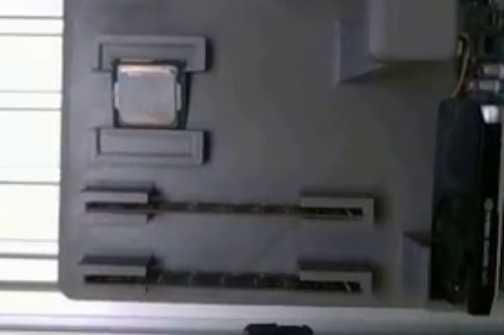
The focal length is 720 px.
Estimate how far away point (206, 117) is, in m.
0.371
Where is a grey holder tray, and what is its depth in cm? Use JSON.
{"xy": [275, 139], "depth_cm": 37.0}
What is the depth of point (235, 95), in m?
0.370
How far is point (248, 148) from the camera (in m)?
0.370
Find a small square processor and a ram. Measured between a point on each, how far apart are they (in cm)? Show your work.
Small square processor: at (146, 93), depth ≈ 36.3 cm
Ram: at (228, 208), depth ≈ 36.9 cm
Offset across the image ≈ 7.1 cm
Depth offset = 36.9 − 36.3 = 0.6 cm
Distance = √(offset across the image² + depth offset²) = √(7.1² + 0.6²) = 7.1 cm
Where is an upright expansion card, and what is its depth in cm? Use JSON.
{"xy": [470, 212], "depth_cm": 30.5}
